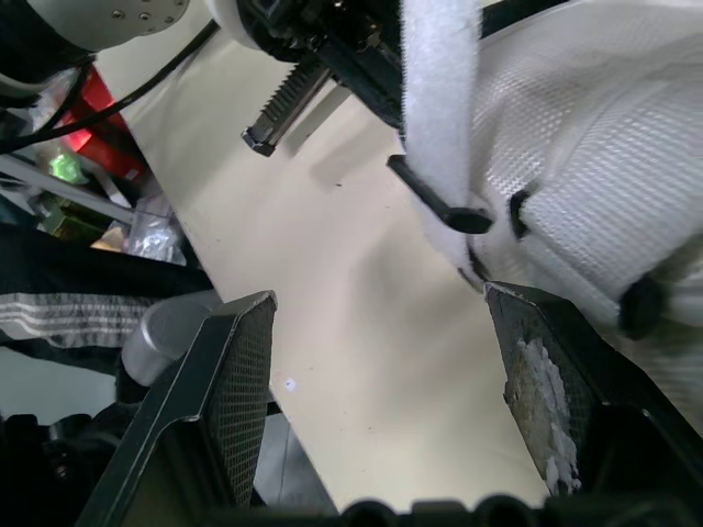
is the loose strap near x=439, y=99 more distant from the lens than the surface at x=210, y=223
No.
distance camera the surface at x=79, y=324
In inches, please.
The depth is 21.7in.
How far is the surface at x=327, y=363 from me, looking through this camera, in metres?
The camera is 0.169m from the surface at x=327, y=363.
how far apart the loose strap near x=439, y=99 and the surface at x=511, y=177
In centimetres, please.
It comes to 2.2cm.
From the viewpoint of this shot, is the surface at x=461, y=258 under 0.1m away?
No.
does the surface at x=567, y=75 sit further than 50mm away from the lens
Yes.
